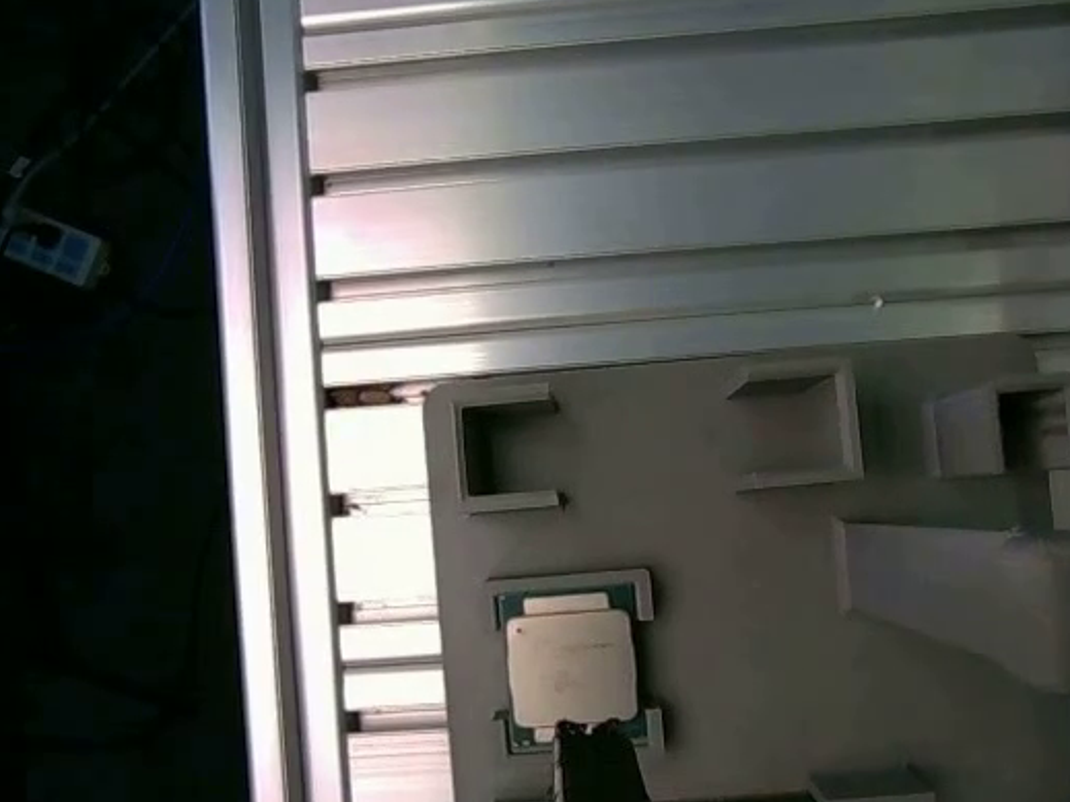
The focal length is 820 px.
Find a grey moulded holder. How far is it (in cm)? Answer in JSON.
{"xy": [798, 401], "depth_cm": 28.7}
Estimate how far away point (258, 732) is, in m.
0.299
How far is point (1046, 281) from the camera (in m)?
0.291
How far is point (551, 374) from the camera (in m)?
0.295
